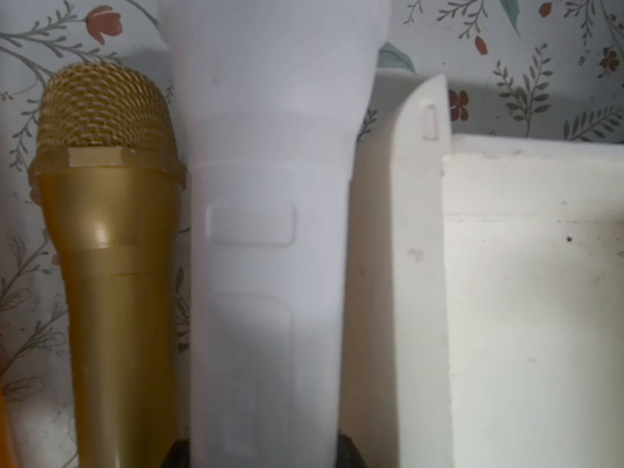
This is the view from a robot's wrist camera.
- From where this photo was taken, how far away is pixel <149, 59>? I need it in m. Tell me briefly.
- Relative to the camera, pixel <149, 59> sits at a depth of 0.148 meters.
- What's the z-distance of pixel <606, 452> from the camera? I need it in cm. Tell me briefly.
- The estimated depth of pixel <606, 452> from the camera is 18.2 centimeters.
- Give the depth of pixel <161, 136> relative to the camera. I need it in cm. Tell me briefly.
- From the viewpoint of this photo, pixel <161, 136> is 10.9 centimeters away.
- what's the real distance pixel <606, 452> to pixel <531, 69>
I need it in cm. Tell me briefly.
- The segment joining pixel <606, 452> and pixel <531, 69> has a length of 18.3 centimeters.
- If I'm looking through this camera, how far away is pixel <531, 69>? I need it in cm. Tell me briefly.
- The z-distance from the camera to pixel <531, 69> is 21.6 centimeters.
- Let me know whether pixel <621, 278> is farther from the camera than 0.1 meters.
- Yes.
